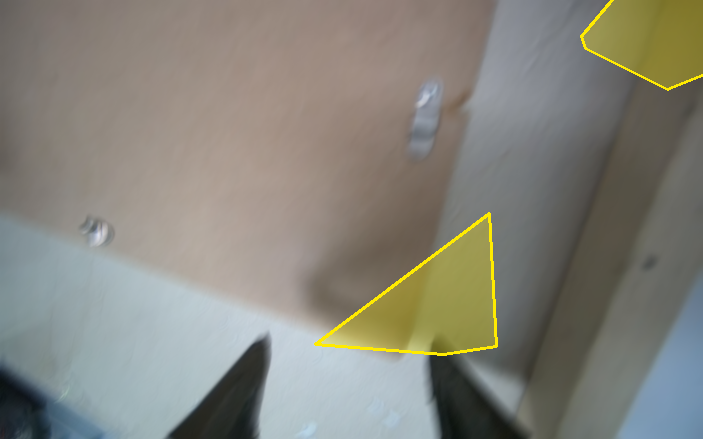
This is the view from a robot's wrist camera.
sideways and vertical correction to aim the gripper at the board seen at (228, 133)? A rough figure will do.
Left: 50mm and up: 70mm

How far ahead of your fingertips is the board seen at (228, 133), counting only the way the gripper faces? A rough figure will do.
49mm

